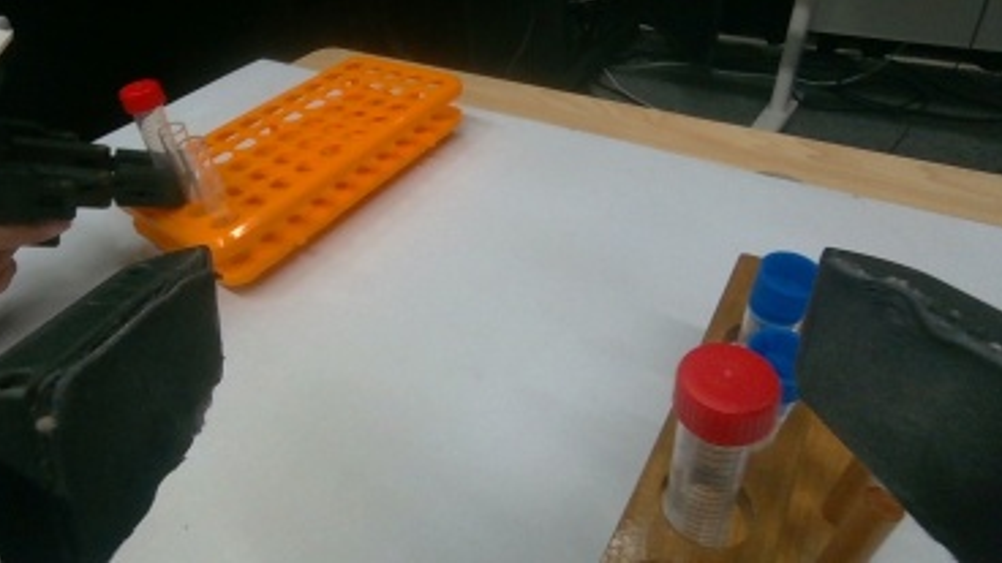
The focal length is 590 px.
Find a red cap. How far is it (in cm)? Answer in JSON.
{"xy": [728, 390], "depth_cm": 12.4}
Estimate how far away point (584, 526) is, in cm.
23.3
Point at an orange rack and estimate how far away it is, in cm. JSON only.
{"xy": [300, 159], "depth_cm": 39.3}
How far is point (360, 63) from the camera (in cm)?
51.3
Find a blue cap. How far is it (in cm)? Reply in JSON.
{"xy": [785, 278], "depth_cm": 15.6}
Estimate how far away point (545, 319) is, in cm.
32.1
